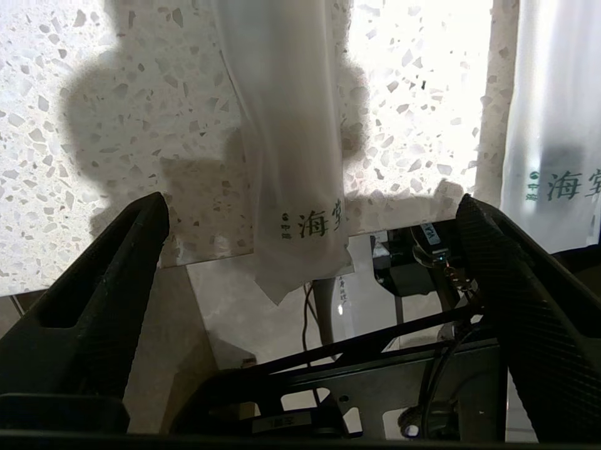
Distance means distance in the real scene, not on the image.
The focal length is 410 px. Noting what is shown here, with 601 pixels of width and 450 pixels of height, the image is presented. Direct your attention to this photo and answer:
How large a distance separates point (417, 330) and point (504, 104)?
0.645 ft

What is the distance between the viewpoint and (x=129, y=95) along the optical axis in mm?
119

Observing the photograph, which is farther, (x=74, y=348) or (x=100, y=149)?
(x=100, y=149)

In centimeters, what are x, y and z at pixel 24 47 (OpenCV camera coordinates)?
(-7.8, -5.1, 11.1)

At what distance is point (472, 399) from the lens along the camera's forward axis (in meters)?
0.28

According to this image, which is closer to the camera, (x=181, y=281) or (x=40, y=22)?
(x=40, y=22)

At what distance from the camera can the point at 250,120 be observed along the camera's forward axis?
11.4cm

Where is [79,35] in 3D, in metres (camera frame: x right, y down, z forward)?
(-0.062, -0.053, 0.111)

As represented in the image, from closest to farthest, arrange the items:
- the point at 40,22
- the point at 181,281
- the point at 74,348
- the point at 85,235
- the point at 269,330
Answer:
the point at 74,348 → the point at 40,22 → the point at 85,235 → the point at 181,281 → the point at 269,330

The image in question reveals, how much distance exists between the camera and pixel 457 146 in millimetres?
135

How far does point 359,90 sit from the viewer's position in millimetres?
125

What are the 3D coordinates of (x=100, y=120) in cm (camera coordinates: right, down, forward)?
(-6.1, -3.2, 12.1)

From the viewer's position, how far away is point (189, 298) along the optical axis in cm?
117.8

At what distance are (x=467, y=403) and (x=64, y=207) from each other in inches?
10.85

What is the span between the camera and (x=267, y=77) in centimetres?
10.7

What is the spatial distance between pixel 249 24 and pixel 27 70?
0.07 meters

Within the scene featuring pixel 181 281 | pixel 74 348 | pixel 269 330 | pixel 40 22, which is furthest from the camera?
pixel 269 330

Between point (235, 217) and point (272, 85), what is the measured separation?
0.05 metres

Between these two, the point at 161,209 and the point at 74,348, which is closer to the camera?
the point at 74,348

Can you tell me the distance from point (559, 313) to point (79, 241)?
14.2 centimetres

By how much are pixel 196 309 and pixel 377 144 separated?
3.899 feet

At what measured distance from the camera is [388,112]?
0.420ft

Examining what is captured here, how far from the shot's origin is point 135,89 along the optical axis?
0.12m
